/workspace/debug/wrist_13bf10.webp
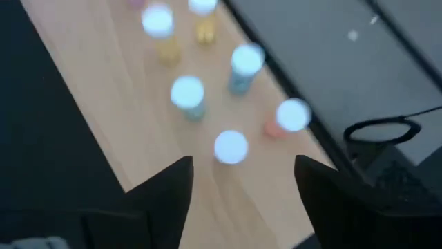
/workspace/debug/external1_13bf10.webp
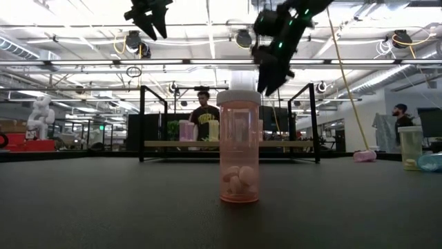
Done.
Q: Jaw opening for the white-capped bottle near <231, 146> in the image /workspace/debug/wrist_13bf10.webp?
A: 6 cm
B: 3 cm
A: B
